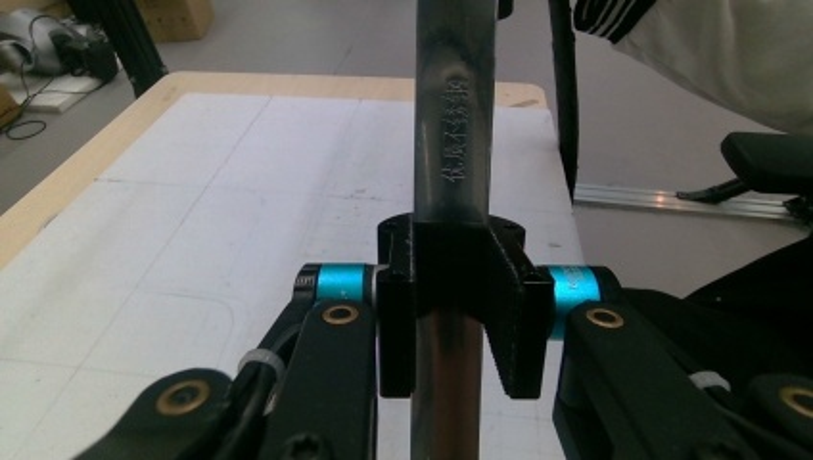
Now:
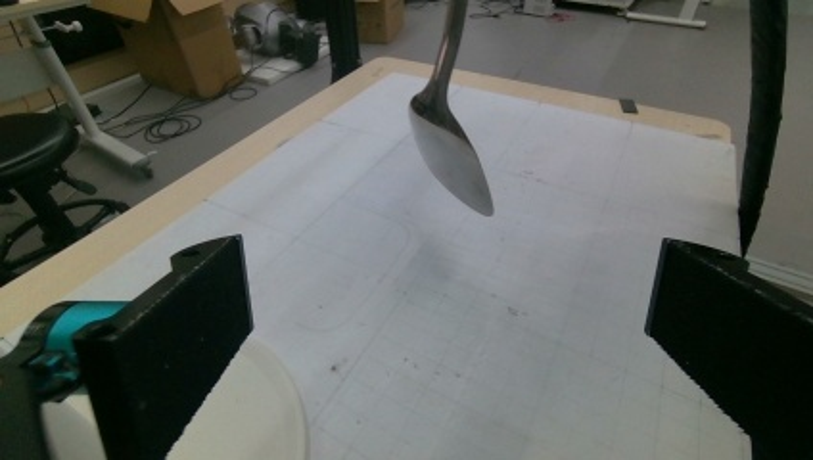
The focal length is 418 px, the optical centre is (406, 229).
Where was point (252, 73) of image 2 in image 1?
[31, 102]
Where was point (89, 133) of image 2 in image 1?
out of view
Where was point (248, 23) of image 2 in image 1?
[4, 39]
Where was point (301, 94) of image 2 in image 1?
[109, 117]
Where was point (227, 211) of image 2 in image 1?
out of view
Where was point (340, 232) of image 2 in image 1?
[141, 339]
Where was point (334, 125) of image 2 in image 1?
[116, 182]
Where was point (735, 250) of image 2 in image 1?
[572, 229]
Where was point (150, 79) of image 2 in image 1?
out of view
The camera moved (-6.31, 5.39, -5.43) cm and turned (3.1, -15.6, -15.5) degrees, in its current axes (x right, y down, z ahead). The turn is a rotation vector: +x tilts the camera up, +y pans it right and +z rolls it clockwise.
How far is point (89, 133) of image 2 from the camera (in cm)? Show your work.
In image 1: out of view, so can't triangulate
Depth by eye: about 170.5 cm
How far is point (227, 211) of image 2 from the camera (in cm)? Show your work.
In image 1: out of view, so can't triangulate
Depth by eye: about 44.0 cm
